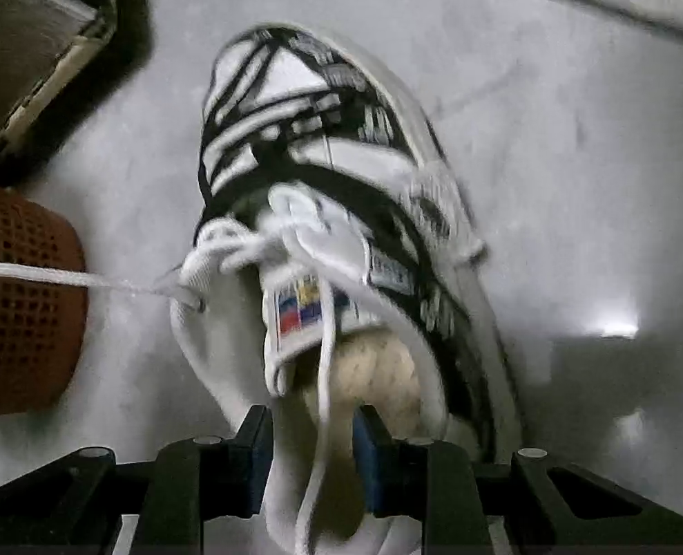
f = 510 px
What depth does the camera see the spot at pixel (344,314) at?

18.1 cm

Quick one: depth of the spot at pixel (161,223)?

35.8 cm

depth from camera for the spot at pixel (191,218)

34.3 cm

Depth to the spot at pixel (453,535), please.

6.3 cm

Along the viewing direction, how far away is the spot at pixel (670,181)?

20.5 cm

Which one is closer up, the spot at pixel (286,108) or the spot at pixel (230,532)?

the spot at pixel (286,108)

